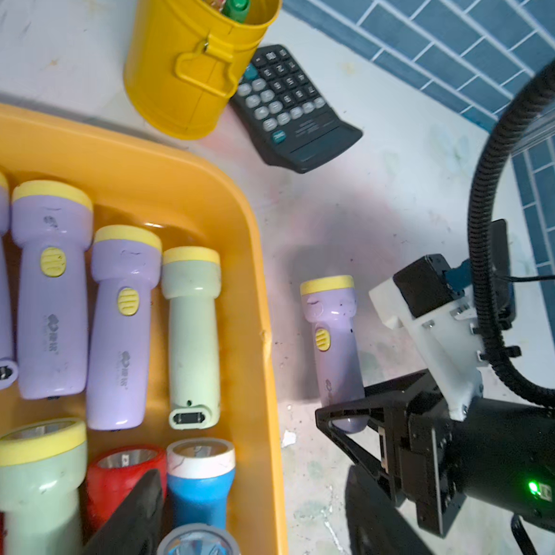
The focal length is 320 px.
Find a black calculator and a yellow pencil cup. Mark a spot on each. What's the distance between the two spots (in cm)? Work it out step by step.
Black calculator: pixel (297, 129), depth ≈ 33.4 cm
Yellow pencil cup: pixel (192, 49), depth ≈ 21.4 cm
Gap across the image ≈ 8.7 cm
Depth gap = 33.4 − 21.4 = 12.0 cm
Straight-line distance = √(gap across the image² + depth gap²) = √(8.7² + 12.0²) = 14.8 cm
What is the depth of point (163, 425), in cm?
23.5
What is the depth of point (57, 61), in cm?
25.5
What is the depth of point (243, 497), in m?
0.22
